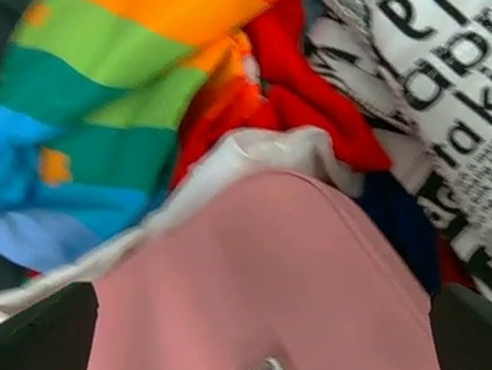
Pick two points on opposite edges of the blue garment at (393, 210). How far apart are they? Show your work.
True size ≈ 5.7 cm
Edges: (365, 175), (440, 269)
Apparent size = √((440 − 365)² + (269 − 175)²) = 120 px
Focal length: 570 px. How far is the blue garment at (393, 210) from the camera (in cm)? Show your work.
Depth = focal length × true size / apparent size = 570 × 5.7 / 120 = 27.1 cm
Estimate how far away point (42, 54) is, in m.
0.285
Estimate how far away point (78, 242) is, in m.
0.290
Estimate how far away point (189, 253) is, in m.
0.198
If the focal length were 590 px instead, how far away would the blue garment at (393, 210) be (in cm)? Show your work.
Depth = focal length × true size / apparent size = 590 × 5.7 / 120 = 28.0 cm
